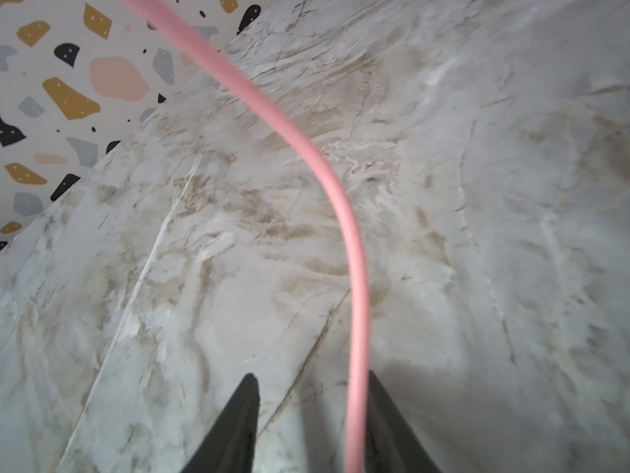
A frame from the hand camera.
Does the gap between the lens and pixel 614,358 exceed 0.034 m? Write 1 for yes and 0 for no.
1

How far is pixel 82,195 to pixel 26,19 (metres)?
0.184 m

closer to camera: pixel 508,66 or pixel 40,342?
pixel 508,66

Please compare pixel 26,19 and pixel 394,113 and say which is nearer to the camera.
pixel 394,113

